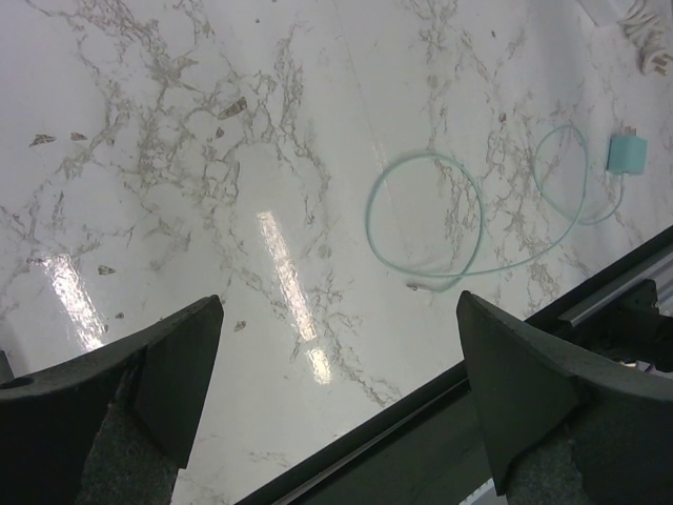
Q1. distance from camera to the spot at pixel (630,34) in centimetres? Return JSON.
A1. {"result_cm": 52.0}

Q2. Which has the larger distance to the camera, the spot at pixel (312,286) or the spot at pixel (567,266)? Return JSON.
A2. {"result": "spot at pixel (567,266)"}

Q3. how far away is the spot at pixel (597,64) from the camera in this shot
Give it in centimetres. Return JSON.
A3. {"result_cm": 49.6}

Q4. what is distance of the spot at pixel (192,406) to the camera
Give it in centimetres. Return JSON.
A4. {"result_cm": 12.1}

Q5. What's the distance between the spot at pixel (227,298) and the spot at pixel (312,286) in centimetres? Return JSON.
A5. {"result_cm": 7.2}

Q6. Give the depth of the spot at pixel (250,328) relative to the camera. Give it in centimetres. Return JSON.
A6. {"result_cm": 33.2}

Q7. How far off is the spot at pixel (227,298) from whoever took this picture in centimetres? Return JSON.
A7. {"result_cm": 32.1}

